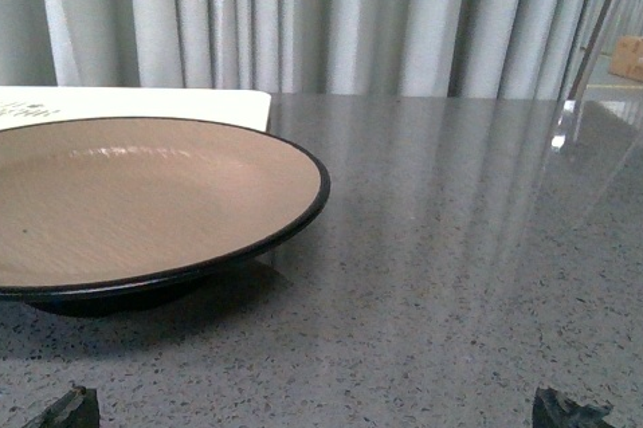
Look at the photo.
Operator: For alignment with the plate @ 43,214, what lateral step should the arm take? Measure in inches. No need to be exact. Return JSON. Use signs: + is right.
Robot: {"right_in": -5}
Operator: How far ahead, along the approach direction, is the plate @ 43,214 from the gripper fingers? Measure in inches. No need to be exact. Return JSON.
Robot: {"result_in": 8}
